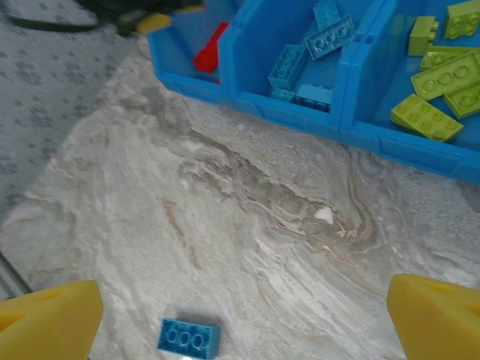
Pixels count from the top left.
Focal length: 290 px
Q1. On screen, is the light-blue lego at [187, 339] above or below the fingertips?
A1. below

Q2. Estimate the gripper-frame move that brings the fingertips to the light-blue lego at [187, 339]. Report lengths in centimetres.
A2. left: 5.9 centimetres, down: 22.0 centimetres, forward: 14.4 centimetres

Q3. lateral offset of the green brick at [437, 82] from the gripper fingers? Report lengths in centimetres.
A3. right: 22.2 centimetres

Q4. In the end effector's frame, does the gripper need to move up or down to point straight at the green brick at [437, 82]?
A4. up

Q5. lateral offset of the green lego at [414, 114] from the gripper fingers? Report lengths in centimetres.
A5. right: 18.9 centimetres

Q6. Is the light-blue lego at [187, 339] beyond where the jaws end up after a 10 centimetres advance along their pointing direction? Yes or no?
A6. yes

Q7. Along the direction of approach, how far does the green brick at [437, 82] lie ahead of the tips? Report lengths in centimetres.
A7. 27.4 centimetres

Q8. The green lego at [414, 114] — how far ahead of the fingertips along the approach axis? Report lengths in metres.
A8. 0.247 metres

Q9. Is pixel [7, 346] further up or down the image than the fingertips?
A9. down

